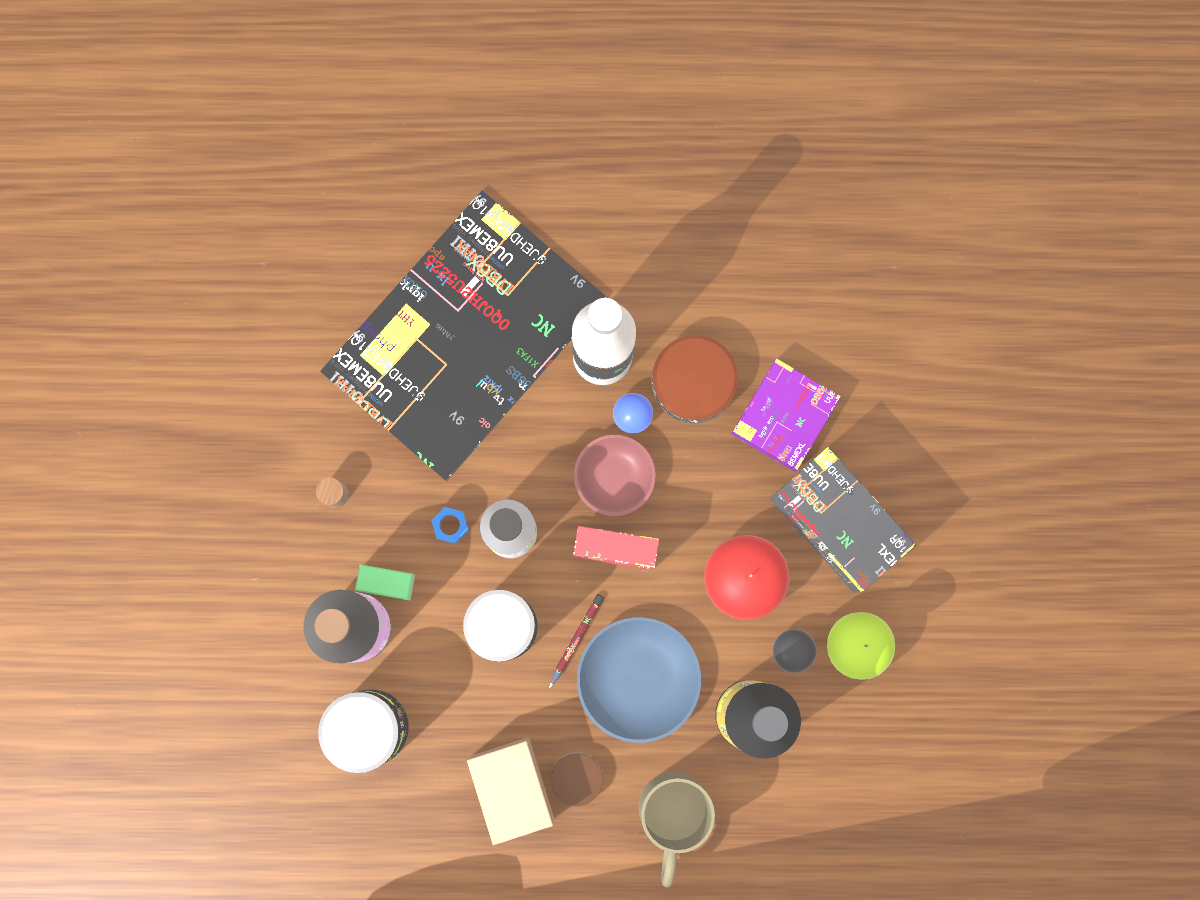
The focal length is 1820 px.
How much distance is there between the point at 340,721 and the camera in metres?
1.683

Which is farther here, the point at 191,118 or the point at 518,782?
the point at 191,118

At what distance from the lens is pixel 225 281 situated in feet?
6.029

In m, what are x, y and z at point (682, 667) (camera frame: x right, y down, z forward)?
(0.081, 0.214, 1.790)

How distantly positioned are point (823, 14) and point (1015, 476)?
0.512 metres

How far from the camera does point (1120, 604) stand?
1811 millimetres

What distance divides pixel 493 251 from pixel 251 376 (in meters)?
0.274

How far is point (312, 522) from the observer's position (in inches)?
71.37

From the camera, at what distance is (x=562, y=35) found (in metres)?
1.867

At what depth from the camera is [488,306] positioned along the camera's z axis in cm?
182.7

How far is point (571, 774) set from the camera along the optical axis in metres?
1.768

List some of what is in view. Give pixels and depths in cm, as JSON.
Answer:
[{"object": "can", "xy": [500, 625], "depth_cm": 168.2}]

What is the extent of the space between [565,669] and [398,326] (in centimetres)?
38.1

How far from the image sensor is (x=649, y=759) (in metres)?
1.791

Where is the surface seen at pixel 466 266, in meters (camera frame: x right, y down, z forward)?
(-0.134, -0.185, 1.832)

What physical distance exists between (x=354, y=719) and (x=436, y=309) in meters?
0.420
